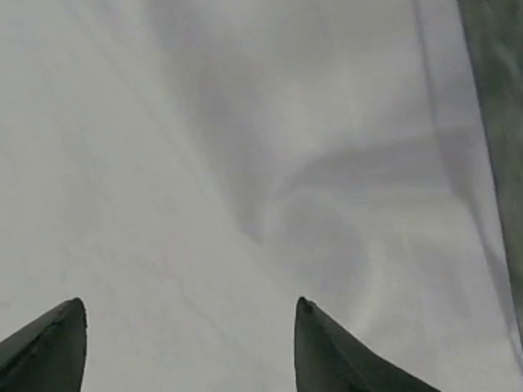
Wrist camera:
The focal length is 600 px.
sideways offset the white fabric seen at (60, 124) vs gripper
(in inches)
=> left 2 in
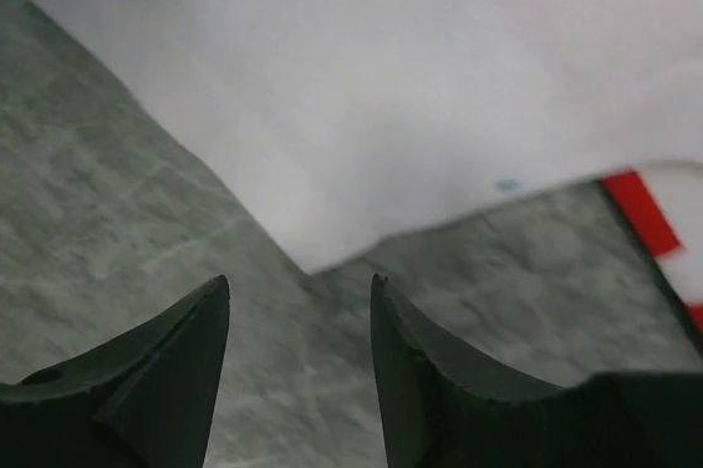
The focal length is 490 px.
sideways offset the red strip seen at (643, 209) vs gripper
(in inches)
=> right 4 in
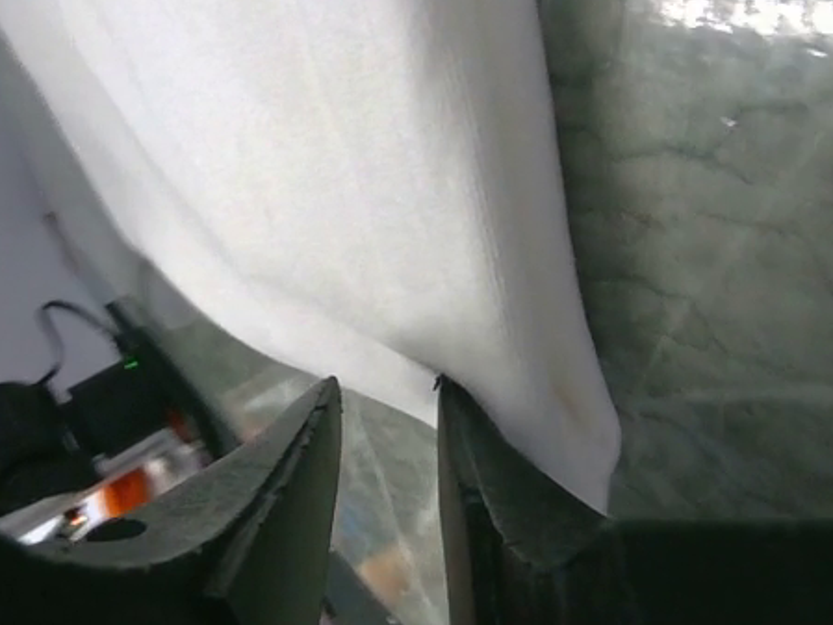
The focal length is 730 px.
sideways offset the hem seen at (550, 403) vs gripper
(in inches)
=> right 1 in
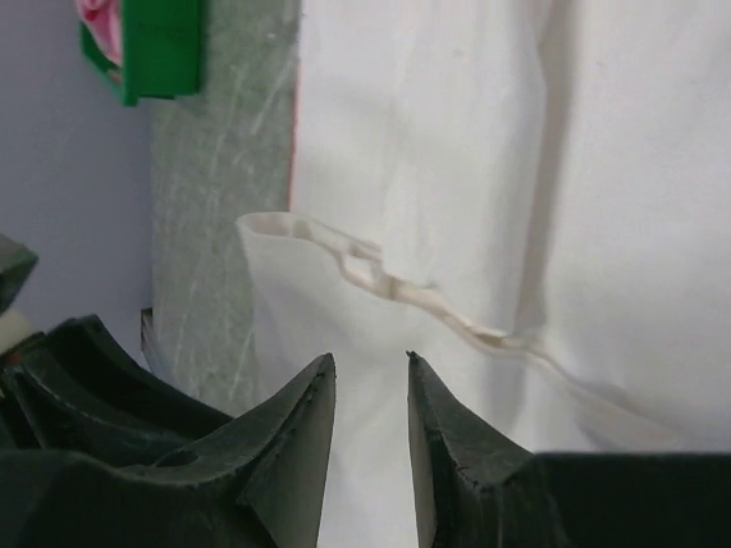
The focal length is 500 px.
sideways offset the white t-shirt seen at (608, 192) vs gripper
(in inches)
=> right 3 in
